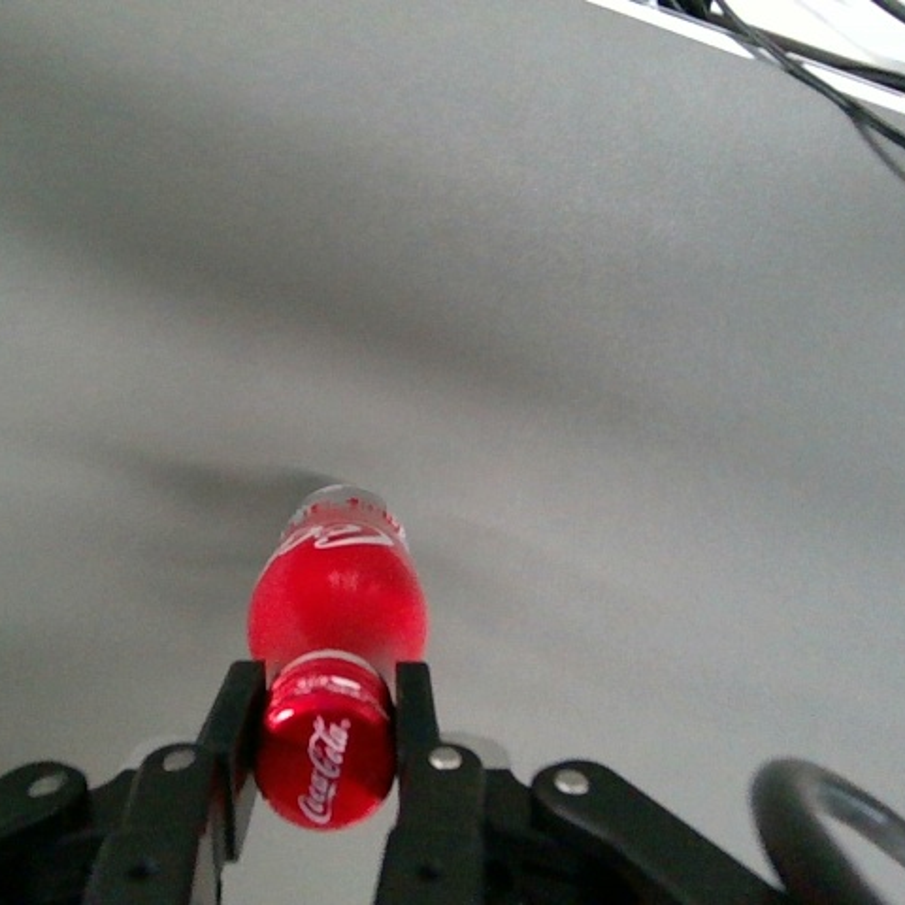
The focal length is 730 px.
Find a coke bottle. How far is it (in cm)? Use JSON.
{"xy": [338, 613], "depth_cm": 17.3}
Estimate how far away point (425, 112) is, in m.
0.353
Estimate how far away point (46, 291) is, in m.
0.362
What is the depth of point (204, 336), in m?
0.365
